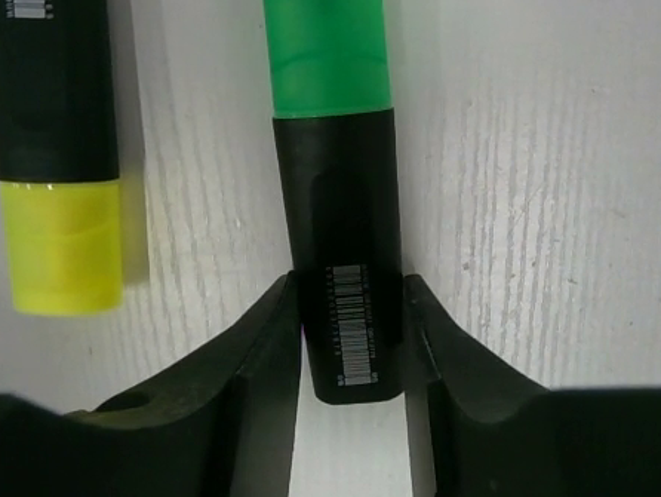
* **the surface at 157,309 distance from viewpoint:** 0.158 m.
* **farther target (the surface at 191,46, the surface at 583,430):** The surface at 191,46.
* **sensor-to-surface at 353,110 distance:** 0.120 m.
